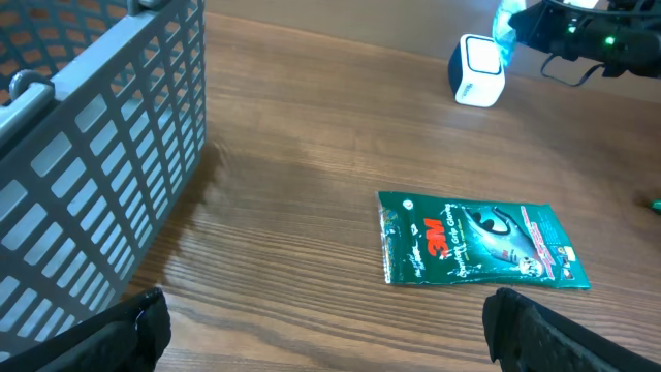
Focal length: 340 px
**Which direction, left or right, aligns the end effector with the basket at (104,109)?**
left

**What lateral offset separates the green pouch from the gripper's fingertips?**
right by 6.9 inches

**Measured only along the gripper's pointing direction, how far away from the fingertips is the green pouch?**
12.3 inches

